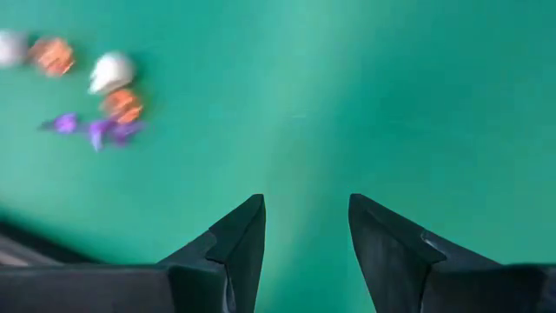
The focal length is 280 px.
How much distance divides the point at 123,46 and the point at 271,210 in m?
0.14

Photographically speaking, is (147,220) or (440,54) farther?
(147,220)

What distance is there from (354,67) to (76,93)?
7.04 inches

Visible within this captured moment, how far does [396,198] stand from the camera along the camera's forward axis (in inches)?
6.48

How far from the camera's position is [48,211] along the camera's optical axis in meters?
0.21

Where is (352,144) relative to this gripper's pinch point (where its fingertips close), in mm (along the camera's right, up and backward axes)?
(31, 27, -53)

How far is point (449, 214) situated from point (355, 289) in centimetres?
7.5

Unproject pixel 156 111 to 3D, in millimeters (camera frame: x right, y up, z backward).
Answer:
(-79, 30, -178)

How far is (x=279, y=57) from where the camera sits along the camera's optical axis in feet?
0.52

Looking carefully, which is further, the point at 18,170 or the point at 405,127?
the point at 18,170

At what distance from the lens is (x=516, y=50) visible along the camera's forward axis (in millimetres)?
139

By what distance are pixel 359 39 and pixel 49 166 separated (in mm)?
224

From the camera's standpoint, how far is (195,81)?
169mm

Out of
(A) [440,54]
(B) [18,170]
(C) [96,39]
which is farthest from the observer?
(B) [18,170]

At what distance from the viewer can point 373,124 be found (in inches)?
6.22

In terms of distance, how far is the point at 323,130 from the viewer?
0.534ft

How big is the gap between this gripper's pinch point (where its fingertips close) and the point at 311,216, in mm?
69

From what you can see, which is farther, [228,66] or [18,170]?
[18,170]

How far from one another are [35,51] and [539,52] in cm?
29.3

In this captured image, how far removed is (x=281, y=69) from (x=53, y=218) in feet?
0.66

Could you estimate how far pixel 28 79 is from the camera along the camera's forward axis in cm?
18.9

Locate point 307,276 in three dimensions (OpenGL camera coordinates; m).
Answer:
(0.017, -0.077, -0.185)

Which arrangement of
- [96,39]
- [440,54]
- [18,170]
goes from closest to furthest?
[440,54], [96,39], [18,170]

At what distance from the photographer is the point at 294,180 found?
0.17 metres

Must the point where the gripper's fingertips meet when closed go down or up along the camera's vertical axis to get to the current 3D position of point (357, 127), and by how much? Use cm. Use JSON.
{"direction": "up", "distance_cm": 3.7}

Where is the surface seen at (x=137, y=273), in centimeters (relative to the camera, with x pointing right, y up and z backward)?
(-1.8, -1.5, -3.5)

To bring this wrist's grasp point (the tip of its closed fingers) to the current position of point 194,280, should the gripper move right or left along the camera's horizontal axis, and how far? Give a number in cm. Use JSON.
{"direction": "left", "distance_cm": 2.4}
